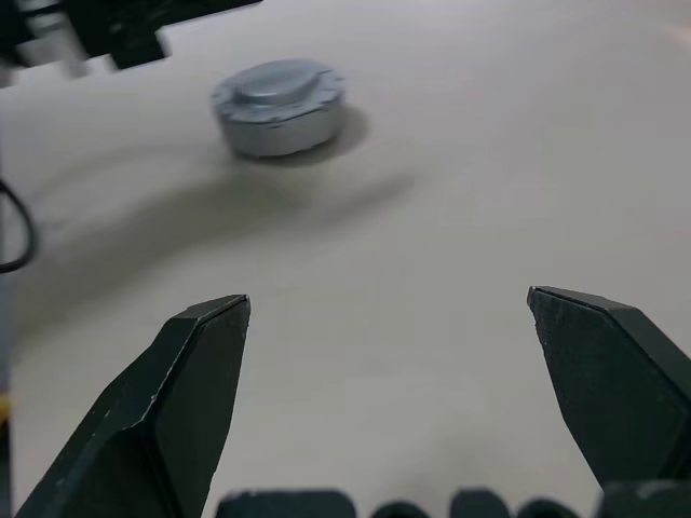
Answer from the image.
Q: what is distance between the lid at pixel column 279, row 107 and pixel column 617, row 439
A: approx. 10 inches
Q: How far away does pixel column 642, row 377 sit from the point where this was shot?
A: approx. 3 inches
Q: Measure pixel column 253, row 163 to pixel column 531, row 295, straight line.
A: approx. 9 inches
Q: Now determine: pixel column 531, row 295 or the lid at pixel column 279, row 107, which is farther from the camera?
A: the lid at pixel column 279, row 107
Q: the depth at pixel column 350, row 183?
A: approx. 11 inches
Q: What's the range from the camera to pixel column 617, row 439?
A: approx. 3 inches
